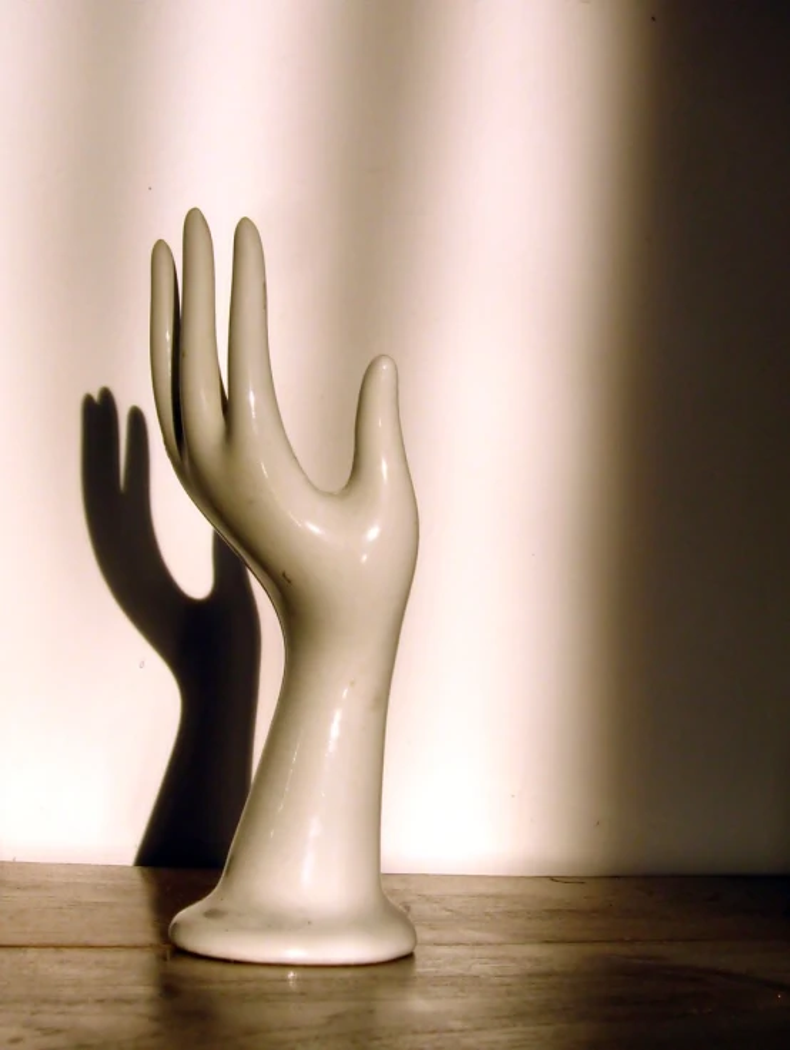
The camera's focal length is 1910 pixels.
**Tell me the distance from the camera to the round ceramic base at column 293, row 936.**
About 66.8 centimeters.

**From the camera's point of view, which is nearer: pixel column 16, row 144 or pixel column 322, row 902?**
Pixel column 322, row 902 is closer.

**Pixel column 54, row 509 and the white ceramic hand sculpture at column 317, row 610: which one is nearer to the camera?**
The closer one is the white ceramic hand sculpture at column 317, row 610.

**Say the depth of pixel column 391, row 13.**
92.0 centimeters.

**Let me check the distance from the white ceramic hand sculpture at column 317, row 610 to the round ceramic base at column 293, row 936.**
Around 11.6 centimeters, point to point.

